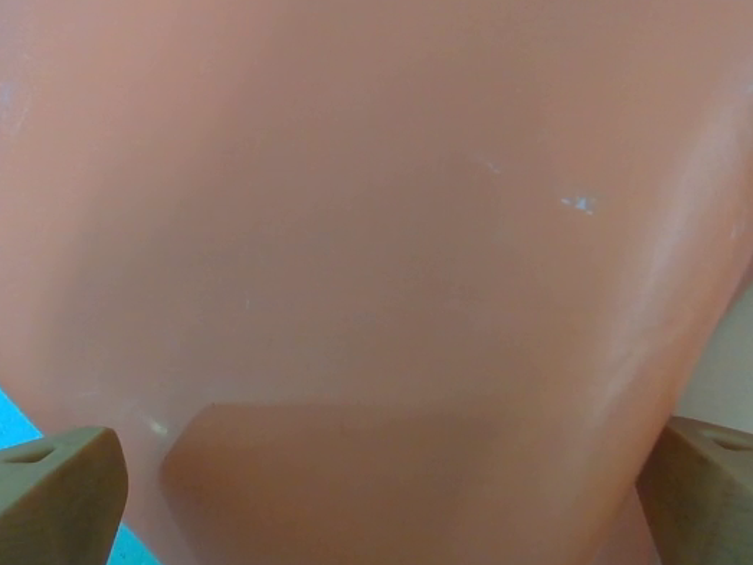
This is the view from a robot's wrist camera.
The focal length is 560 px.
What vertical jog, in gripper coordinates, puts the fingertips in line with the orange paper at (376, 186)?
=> up by 3.9 centimeters
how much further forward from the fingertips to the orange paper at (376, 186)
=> 1.8 centimeters
